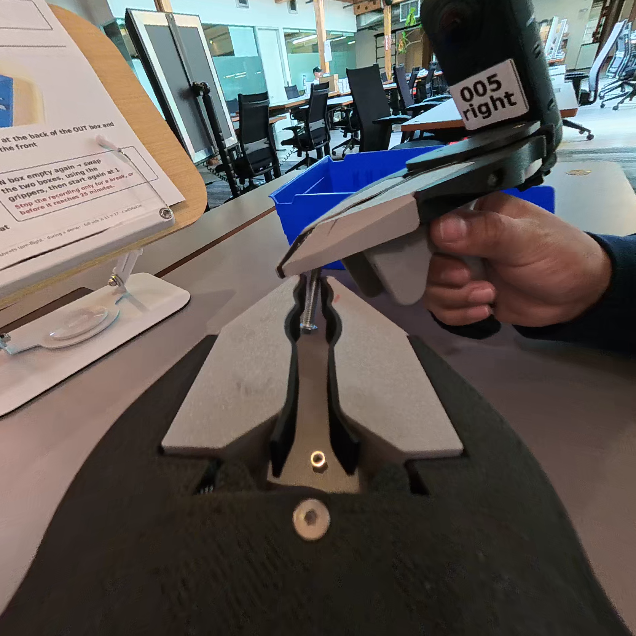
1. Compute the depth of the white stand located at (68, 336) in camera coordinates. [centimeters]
34.6 centimeters
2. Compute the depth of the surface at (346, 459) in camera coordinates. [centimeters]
19.4 centimeters
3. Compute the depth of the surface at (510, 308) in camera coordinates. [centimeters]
20.6 centimeters
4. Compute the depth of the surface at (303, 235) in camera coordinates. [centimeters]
14.8 centimeters
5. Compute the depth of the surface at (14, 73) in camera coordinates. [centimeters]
25.3 centimeters
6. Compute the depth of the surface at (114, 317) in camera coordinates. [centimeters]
37.2 centimeters
